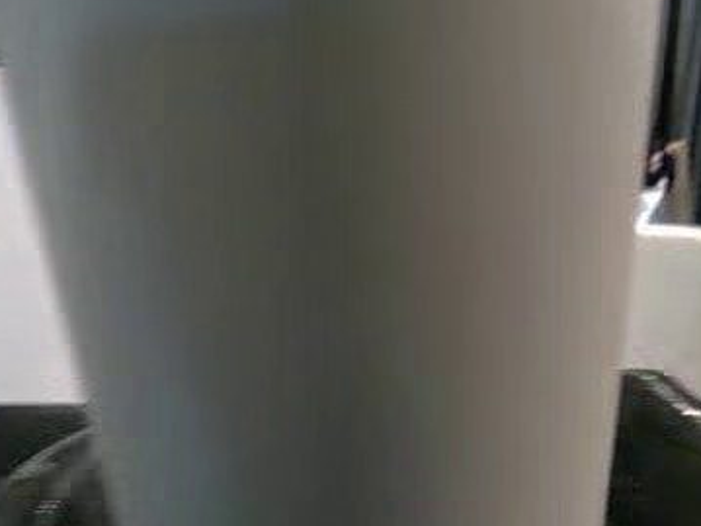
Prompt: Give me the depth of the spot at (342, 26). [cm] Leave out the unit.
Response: 5

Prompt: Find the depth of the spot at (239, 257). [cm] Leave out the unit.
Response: 6

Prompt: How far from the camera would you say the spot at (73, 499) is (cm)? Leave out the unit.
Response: 7

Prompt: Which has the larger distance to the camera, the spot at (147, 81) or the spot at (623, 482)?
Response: spot at (623, 482)

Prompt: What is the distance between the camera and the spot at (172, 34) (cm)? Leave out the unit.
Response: 5

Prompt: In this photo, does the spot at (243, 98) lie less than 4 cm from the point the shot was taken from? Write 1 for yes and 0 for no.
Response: 0

